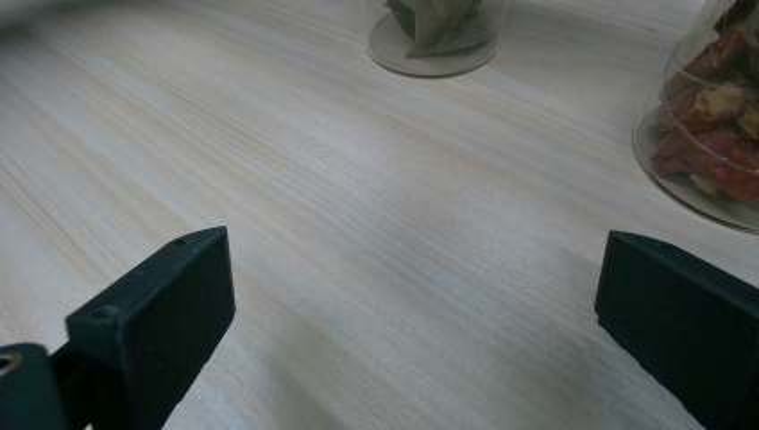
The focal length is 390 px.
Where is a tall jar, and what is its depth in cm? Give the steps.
Location: (434, 38)
Endpoints: (367, 38), (500, 38)
Span in pixels = 500 − 367 = 133 px
Physical span ≈ 5.8 cm
Depth = focal length × physical span / span in pixels = 390 × 5.8 / 133 = 17.0 cm
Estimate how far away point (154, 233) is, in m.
0.134
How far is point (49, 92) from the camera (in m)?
0.186
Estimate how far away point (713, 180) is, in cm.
11.3
